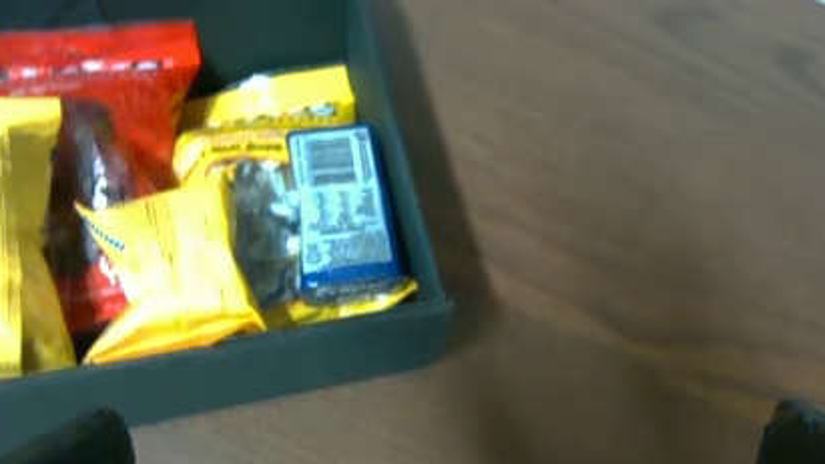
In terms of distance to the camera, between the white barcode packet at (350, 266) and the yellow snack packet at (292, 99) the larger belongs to the yellow snack packet.
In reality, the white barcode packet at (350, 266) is 4cm wide.
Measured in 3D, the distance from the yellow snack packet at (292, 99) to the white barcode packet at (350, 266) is 13cm.
